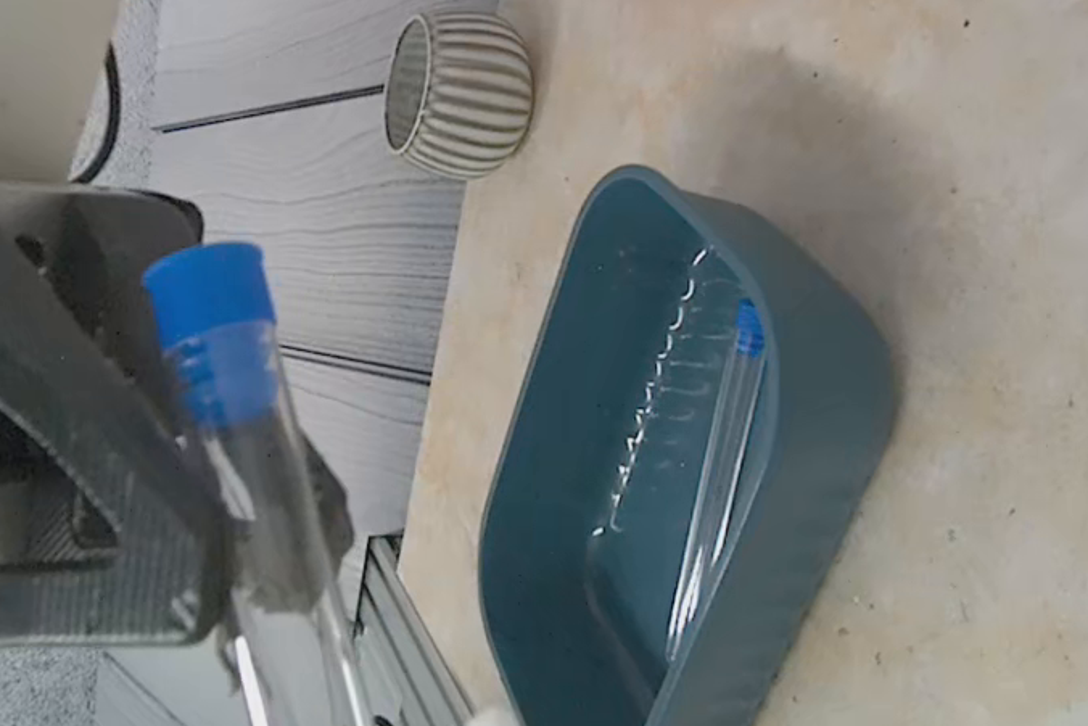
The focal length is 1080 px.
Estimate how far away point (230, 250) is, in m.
0.141
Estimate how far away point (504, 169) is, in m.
0.704
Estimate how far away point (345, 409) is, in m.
0.797
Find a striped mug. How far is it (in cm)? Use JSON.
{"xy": [457, 66], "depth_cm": 63.2}
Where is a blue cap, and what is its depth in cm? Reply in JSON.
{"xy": [211, 287], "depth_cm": 13.8}
